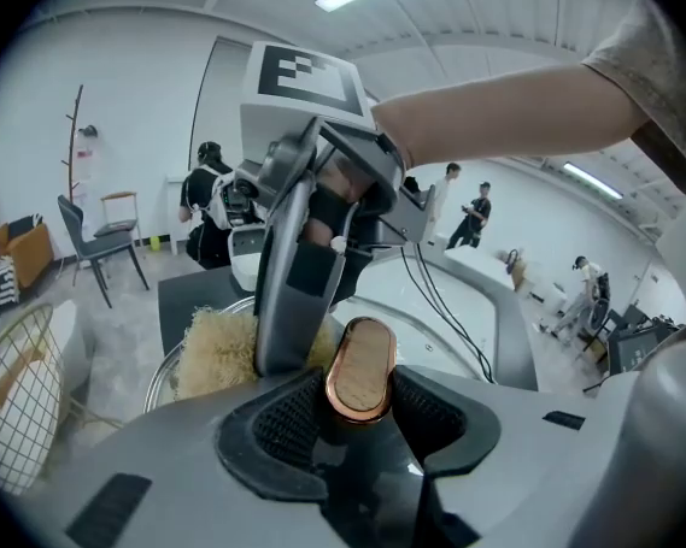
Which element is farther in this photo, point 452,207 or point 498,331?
point 452,207

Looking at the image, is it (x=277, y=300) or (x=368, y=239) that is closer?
(x=277, y=300)

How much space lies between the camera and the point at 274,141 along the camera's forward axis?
0.340 feet

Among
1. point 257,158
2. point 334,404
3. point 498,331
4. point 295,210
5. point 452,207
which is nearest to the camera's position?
point 334,404

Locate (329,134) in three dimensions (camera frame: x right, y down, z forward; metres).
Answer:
(-0.008, -0.076, 0.086)

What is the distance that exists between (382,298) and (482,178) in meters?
4.681

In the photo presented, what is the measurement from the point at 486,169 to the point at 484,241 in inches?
65.15

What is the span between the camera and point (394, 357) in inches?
3.84

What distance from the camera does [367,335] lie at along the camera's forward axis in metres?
0.106

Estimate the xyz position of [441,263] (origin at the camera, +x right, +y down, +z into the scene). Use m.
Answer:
(0.339, -0.039, 0.576)

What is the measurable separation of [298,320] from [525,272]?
4.446 m

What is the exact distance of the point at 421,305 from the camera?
1.043 ft

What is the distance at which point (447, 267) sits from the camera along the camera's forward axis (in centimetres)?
54.3

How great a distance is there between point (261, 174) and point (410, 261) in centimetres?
48.9

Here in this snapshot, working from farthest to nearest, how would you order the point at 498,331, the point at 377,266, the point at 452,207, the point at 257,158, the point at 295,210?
the point at 452,207
the point at 377,266
the point at 498,331
the point at 257,158
the point at 295,210

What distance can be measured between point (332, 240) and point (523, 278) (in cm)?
442.4

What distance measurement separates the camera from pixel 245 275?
0.747 feet

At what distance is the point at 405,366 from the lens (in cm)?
8.5

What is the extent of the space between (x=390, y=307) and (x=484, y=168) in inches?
189.63

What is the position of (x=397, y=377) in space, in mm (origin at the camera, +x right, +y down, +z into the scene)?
(26, 51, 79)

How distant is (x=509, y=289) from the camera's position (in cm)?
49.9

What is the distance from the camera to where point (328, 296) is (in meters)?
0.104
